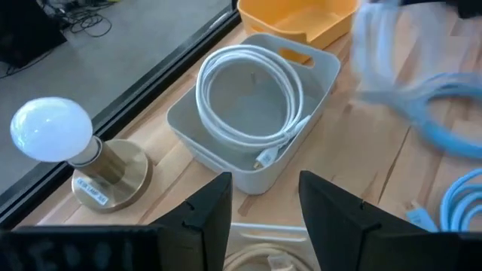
To center on the round bulb at [51, 132], the arm must translate left.
The camera is separated from the round bulb at [51, 132] by 20.4cm.
